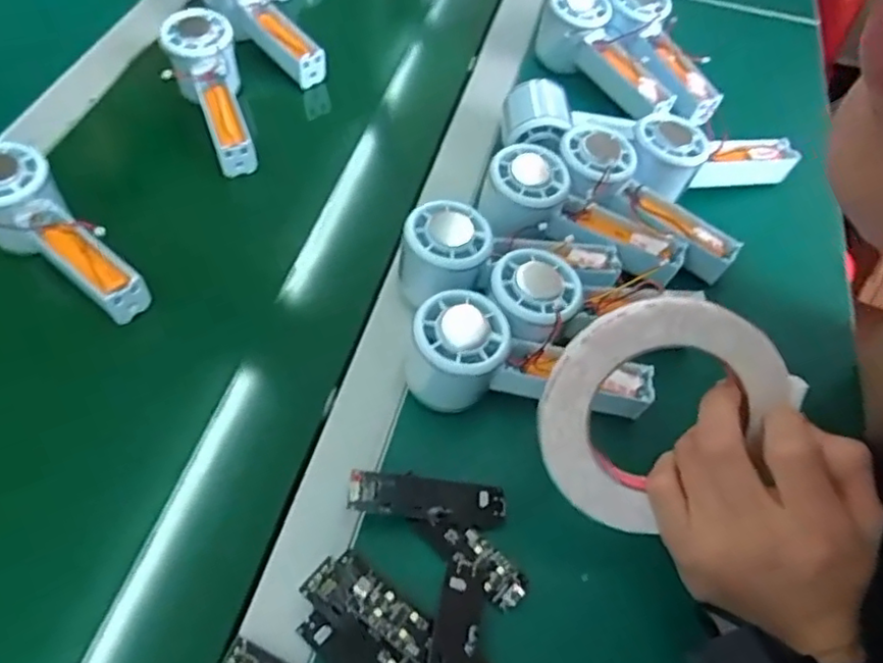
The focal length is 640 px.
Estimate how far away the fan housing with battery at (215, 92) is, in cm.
53.9
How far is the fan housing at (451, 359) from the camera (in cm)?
39.3
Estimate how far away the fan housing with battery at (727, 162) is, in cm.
50.1
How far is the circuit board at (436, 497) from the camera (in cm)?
36.3
